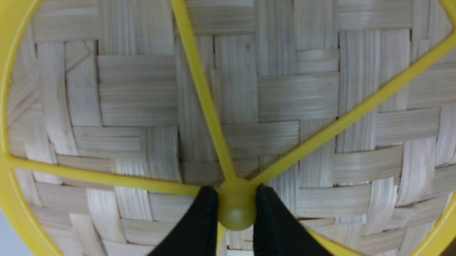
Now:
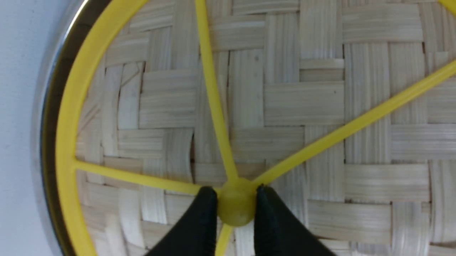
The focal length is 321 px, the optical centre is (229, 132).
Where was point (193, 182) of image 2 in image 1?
moved
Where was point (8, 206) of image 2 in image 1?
hidden
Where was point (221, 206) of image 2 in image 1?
moved
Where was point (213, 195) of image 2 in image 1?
on the gripper
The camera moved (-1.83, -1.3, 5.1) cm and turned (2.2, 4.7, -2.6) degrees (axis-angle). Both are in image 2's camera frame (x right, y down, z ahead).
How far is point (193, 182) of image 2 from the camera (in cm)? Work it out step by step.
Same point in image 1: it moved, so can't triangulate
Depth ≈ 12.0 cm
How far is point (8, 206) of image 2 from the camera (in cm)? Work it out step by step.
Same point in image 1: hidden, so can't triangulate
Depth ≈ 19.6 cm
